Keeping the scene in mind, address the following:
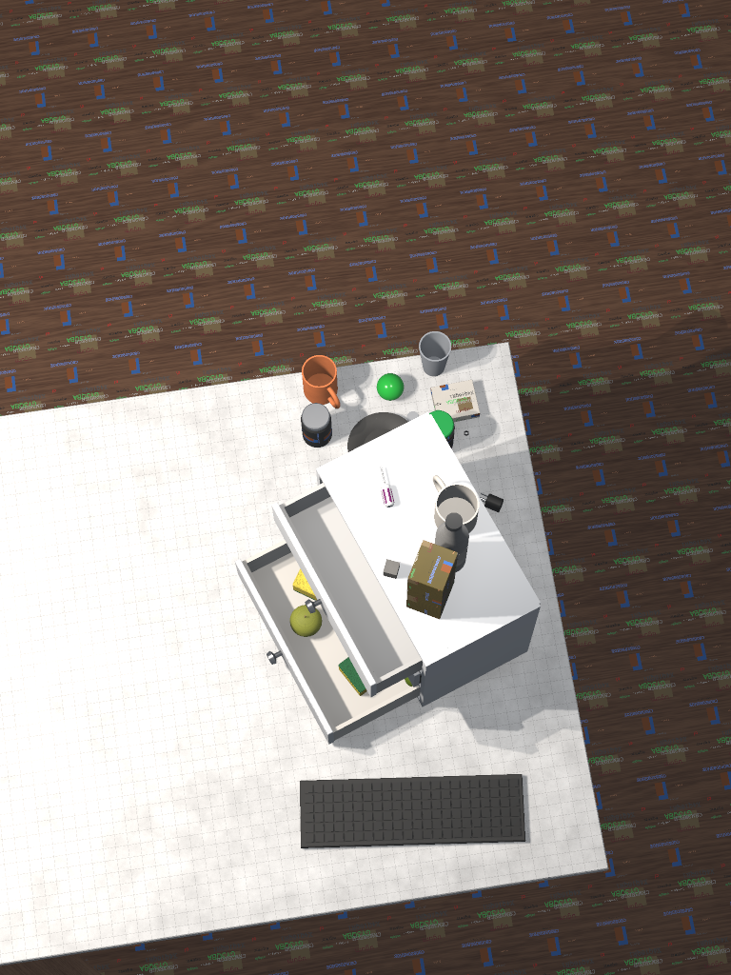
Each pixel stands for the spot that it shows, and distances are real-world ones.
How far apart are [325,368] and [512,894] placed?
1.324m

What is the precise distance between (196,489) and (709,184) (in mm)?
1783

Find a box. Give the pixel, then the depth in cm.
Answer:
(456,400), 420.5 cm

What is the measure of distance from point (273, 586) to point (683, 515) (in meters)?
1.279

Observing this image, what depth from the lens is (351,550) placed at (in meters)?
3.883

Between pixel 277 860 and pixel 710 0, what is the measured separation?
2692 mm

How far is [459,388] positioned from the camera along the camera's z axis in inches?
165.85

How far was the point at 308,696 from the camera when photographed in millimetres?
3928

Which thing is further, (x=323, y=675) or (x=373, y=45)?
(x=373, y=45)

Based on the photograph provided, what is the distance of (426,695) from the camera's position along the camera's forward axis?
3948 millimetres

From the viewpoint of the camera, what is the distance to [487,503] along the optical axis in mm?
4129

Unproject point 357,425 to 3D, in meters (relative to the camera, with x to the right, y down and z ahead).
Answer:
(-0.017, -0.128, 4.203)

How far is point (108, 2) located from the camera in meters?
5.390

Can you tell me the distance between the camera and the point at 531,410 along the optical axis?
16.480 feet

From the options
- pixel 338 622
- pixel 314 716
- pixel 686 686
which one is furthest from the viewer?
pixel 686 686

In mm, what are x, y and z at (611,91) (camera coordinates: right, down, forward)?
(639, -1027, 5297)

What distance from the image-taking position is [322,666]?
404.4cm

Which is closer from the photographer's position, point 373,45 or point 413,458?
point 413,458

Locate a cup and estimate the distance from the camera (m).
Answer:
[434,352], 4.244 m
